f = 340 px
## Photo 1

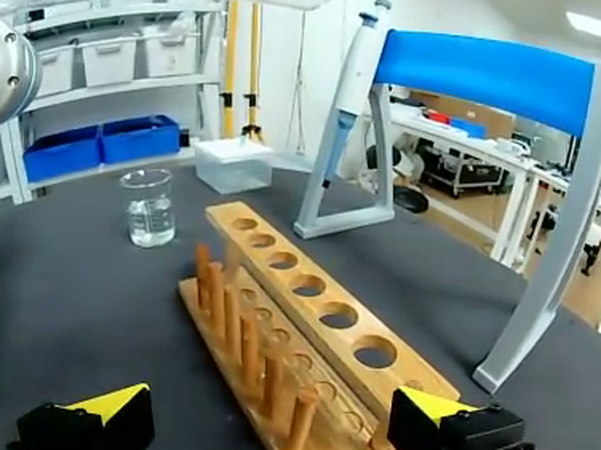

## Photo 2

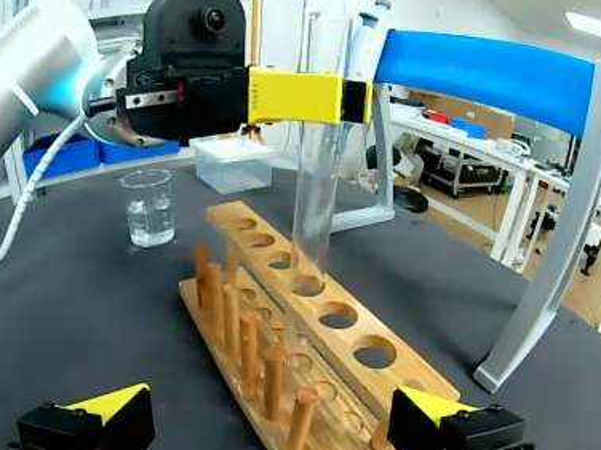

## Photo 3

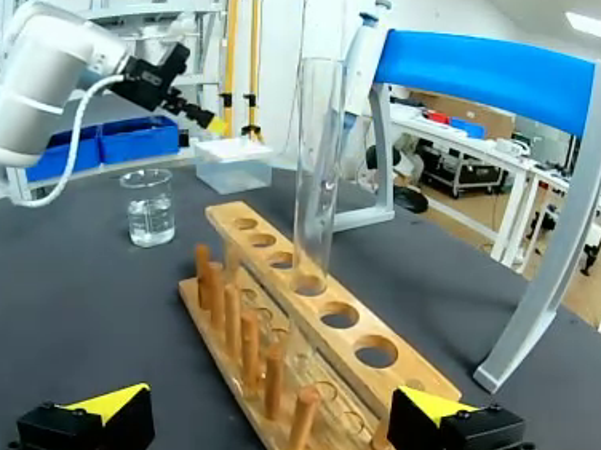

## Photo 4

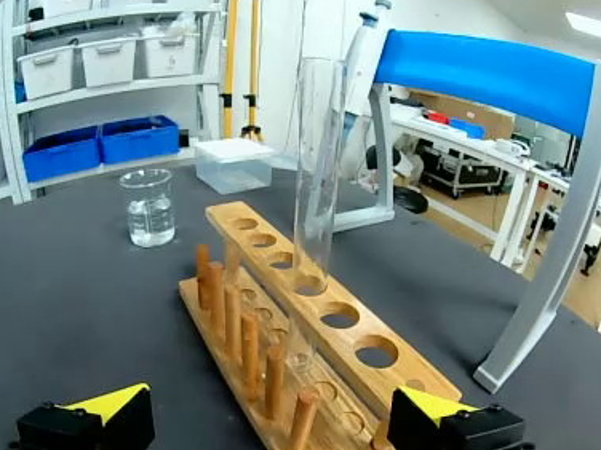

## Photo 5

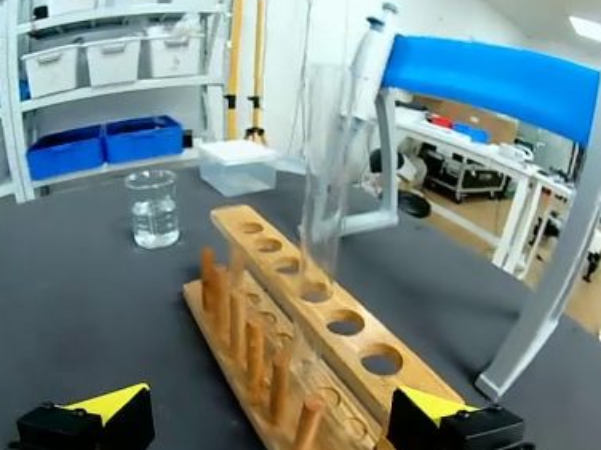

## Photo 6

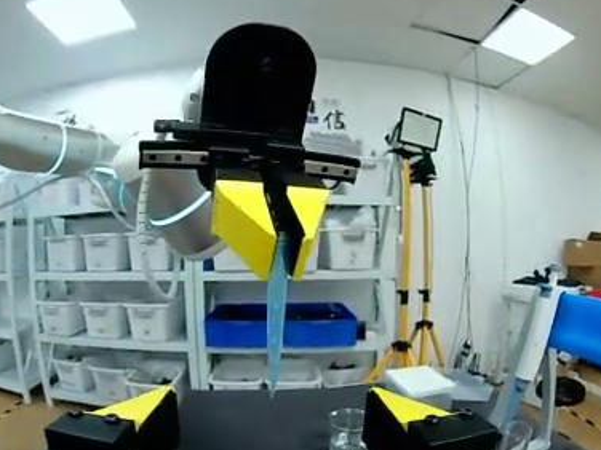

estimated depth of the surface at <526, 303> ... 193 centimetres.
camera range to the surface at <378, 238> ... 228 centimetres.
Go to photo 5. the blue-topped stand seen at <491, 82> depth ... 24 centimetres.
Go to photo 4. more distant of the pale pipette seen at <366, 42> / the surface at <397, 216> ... The surface at <397, 216>.
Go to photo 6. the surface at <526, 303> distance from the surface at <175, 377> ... 241 centimetres.
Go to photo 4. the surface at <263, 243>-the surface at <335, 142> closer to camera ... The surface at <335, 142>.
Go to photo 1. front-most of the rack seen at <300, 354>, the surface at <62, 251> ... The rack seen at <300, 354>.
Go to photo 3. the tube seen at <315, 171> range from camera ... 16 centimetres.
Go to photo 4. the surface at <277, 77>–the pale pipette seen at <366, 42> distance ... 232 centimetres.
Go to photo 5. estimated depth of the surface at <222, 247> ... 40 centimetres.
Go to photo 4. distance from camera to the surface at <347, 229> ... 46 centimetres.
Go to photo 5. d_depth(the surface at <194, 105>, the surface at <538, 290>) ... 199 centimetres.
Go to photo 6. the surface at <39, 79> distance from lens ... 212 centimetres.
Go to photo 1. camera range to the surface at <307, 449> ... 16 centimetres.
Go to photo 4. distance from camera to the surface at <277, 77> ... 242 centimetres.
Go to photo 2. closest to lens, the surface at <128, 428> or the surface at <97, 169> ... The surface at <128, 428>.
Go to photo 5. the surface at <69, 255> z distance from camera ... 36 centimetres.
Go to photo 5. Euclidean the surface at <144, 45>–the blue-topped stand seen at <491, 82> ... 169 centimetres.
